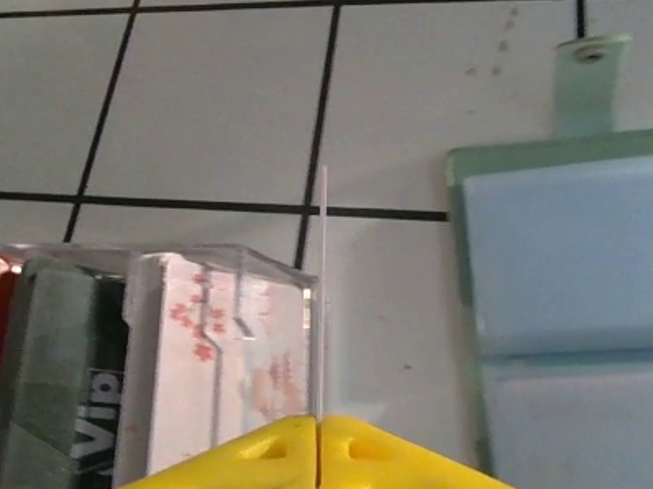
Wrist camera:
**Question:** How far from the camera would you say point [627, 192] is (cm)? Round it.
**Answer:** Close to 22 cm.

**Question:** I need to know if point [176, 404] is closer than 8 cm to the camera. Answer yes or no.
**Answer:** no

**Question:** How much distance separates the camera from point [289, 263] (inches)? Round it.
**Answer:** Looks like 10 in.

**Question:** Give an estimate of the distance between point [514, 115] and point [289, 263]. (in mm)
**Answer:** roughly 102 mm

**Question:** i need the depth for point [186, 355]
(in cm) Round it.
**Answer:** 19 cm or so.

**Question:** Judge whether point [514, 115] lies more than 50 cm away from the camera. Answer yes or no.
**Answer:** no

